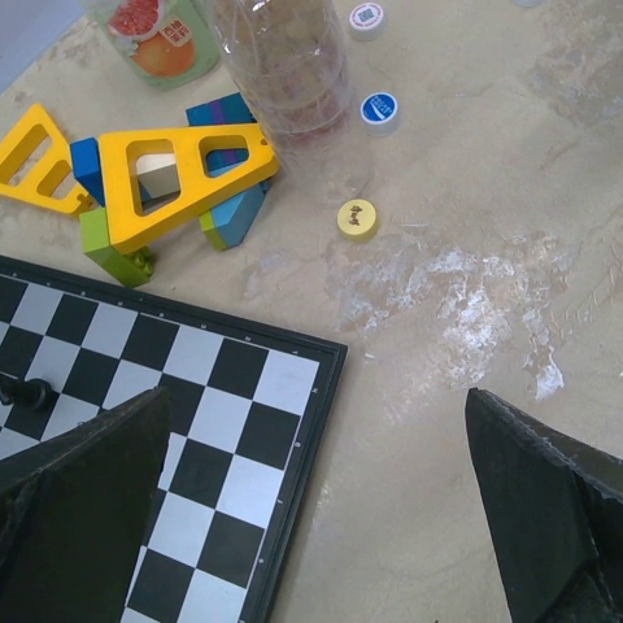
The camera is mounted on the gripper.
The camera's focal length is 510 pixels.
[request] To focus on the bottle at 282,46 instead of the yellow cap at 357,221, should a photographer set the lens nearer or farther?
[reply] Nearer.
[request] When a scanner sweeps this picture from top to bottom, does it reach the bottle at 282,46 earlier than the yellow cap at 357,221?
[reply] Yes.
